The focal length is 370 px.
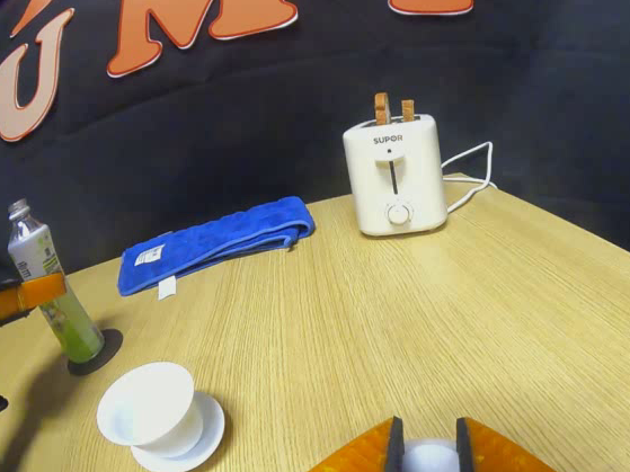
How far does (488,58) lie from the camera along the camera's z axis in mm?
637

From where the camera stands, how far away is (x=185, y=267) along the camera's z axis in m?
0.567

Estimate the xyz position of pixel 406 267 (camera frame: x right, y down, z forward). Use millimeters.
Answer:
(106, 42, 410)

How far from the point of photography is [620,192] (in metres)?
0.602

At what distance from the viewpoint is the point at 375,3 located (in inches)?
22.77

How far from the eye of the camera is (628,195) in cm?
59.0

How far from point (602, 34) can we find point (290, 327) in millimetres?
888

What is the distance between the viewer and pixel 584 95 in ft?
1.892

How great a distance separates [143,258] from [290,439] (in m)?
0.517

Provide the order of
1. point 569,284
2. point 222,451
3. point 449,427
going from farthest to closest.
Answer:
point 569,284
point 222,451
point 449,427

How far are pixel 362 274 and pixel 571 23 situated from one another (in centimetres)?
78.0

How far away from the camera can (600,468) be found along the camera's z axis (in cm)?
10.5

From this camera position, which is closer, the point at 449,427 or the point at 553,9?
the point at 449,427

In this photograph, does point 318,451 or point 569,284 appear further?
point 569,284

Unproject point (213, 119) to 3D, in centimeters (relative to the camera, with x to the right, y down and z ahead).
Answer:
(-21.5, -25.8, 67.0)

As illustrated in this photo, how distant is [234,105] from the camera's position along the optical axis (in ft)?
2.168

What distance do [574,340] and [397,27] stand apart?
70.0cm

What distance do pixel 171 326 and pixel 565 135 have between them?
855mm

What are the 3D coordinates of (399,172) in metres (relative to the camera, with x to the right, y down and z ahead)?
(0.110, -0.097, 0.468)

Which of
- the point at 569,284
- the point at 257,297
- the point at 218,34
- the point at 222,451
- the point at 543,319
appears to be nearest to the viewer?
the point at 222,451

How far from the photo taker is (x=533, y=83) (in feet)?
2.108

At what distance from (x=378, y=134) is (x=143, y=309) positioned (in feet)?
1.384
